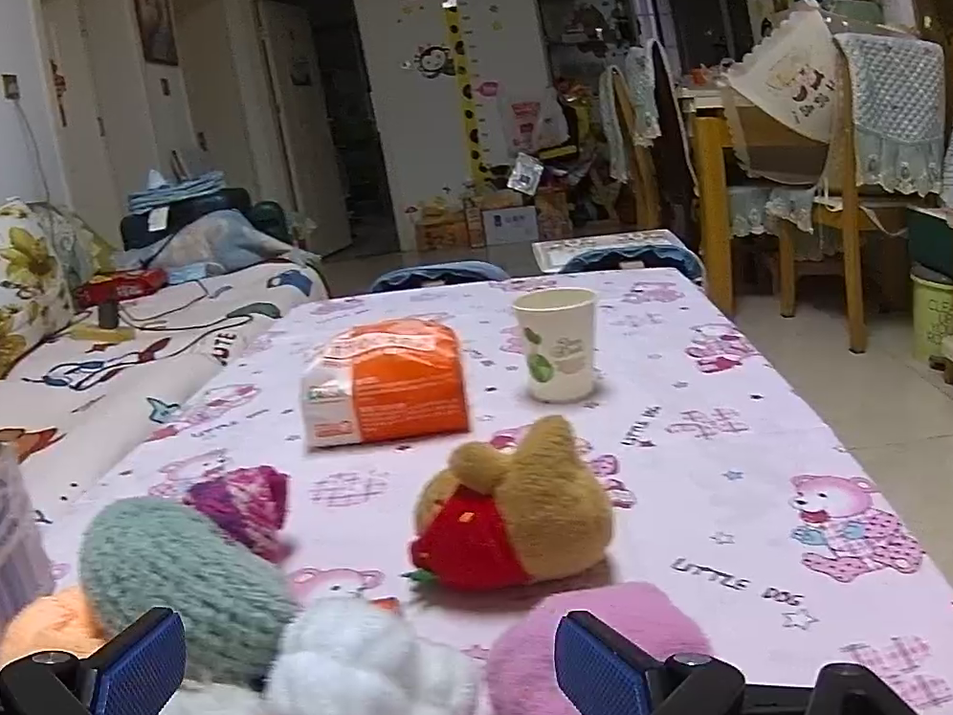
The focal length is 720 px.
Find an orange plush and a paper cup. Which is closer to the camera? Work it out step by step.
Orange plush: pixel (54, 624), depth: about 24.2 cm
Paper cup: pixel (556, 346), depth: about 47.6 cm
Comparison: 24.2 < 47.6
Closer to the camera: orange plush
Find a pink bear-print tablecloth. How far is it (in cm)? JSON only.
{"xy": [747, 457], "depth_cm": 37.2}
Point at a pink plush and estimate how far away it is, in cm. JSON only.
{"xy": [526, 673], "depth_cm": 21.1}
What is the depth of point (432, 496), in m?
0.310
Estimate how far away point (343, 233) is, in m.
4.444
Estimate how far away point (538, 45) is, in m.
3.287
